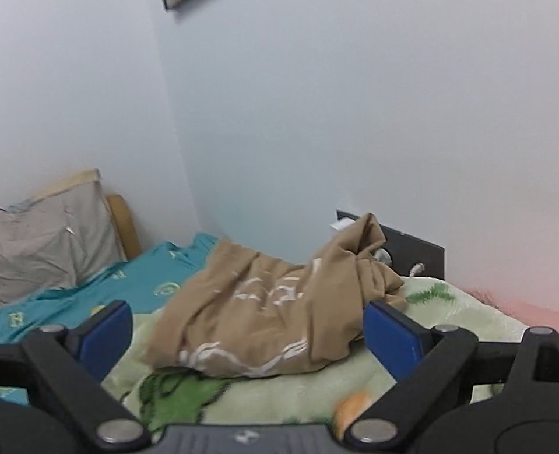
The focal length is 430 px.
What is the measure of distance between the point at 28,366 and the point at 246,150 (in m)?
1.025

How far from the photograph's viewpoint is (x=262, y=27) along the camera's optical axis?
813mm

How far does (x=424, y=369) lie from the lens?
0.077 metres

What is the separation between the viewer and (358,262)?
33.8 centimetres

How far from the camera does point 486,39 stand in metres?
0.429

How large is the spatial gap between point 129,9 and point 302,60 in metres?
0.947

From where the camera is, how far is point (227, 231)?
140.4cm

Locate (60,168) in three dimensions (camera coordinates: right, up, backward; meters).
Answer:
(-0.750, 0.197, -1.350)

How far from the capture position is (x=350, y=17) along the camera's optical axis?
1.984 ft

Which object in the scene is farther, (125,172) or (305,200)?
(125,172)

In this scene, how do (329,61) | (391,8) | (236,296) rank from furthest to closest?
(329,61), (391,8), (236,296)

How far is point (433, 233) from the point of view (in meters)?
0.623

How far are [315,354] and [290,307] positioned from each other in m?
0.058

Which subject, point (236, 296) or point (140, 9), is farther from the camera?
point (140, 9)

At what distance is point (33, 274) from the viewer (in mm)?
1161

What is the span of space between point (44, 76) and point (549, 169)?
1457 millimetres

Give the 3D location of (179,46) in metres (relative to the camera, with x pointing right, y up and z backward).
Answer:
(-0.301, 0.554, -1.224)

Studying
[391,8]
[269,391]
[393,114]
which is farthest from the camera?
[393,114]

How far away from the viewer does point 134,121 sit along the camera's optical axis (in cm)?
144.6

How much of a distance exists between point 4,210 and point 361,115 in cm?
116.1

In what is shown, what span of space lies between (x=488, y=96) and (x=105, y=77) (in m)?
1.296

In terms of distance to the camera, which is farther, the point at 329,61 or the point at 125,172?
the point at 125,172

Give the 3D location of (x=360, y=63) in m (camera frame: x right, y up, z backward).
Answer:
(0.128, 0.251, -0.630)
